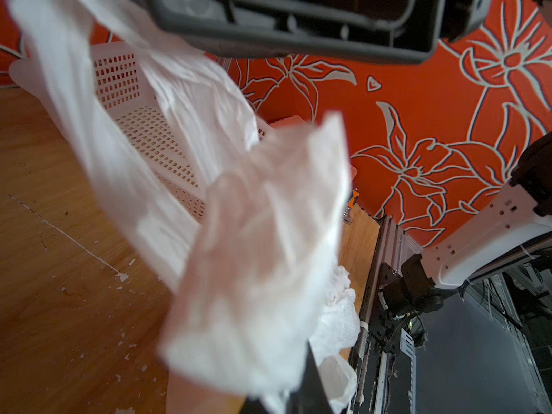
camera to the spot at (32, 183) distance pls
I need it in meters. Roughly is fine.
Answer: 0.33 meters
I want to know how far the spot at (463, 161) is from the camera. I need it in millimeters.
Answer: 579 millimeters
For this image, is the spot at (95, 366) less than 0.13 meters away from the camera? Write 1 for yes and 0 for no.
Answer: 0
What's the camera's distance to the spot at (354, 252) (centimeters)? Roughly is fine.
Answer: 57 centimeters
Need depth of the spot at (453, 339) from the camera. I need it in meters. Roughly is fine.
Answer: 0.55 meters
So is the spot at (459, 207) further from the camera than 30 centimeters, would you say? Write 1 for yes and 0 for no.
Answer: 1
